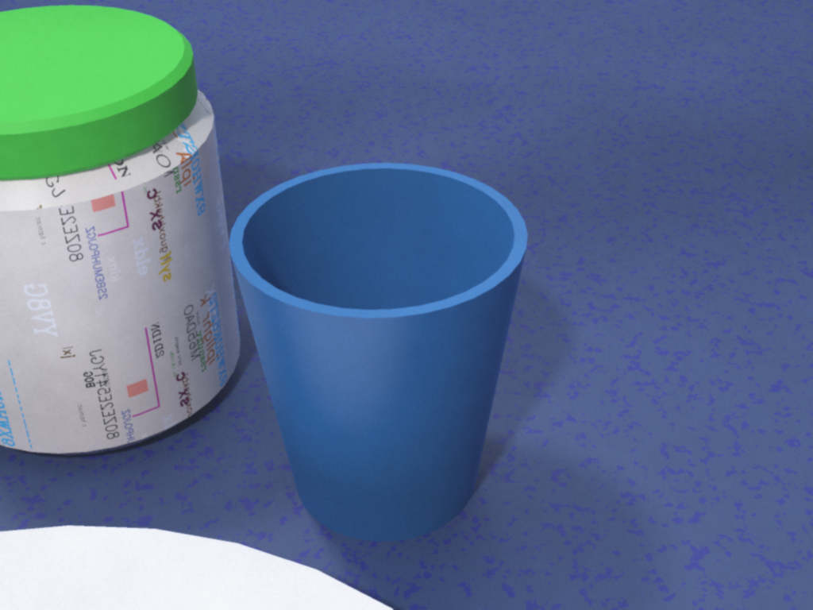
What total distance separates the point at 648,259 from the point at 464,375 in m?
0.160

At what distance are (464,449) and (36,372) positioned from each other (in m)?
0.113

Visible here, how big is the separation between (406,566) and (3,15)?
7.37 inches

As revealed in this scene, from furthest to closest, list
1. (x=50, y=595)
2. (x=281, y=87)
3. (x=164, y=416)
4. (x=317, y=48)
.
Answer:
(x=317, y=48)
(x=281, y=87)
(x=164, y=416)
(x=50, y=595)

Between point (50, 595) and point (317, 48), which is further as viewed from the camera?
point (317, 48)

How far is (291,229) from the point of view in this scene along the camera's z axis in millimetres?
294

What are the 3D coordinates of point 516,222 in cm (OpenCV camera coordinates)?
(2.6, -1.9, 27.4)

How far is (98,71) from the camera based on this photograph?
0.289 meters

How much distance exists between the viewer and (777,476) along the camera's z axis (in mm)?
313

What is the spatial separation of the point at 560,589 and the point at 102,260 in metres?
0.138

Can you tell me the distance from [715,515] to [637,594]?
0.036 m

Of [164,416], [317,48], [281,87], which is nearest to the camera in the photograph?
[164,416]

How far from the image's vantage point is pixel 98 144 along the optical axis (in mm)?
274

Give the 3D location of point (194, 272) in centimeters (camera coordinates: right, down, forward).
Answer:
(-5.7, -0.9, 30.9)

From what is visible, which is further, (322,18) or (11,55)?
(322,18)

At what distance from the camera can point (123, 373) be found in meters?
0.306

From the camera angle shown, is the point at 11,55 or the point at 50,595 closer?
the point at 50,595

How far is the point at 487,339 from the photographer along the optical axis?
26.3 centimetres

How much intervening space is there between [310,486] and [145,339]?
59 mm

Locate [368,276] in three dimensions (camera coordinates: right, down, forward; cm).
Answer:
(-1.0, -0.8, 31.1)

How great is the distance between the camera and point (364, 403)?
0.260m

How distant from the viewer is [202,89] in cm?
52.7

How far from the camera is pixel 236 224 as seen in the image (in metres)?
0.275
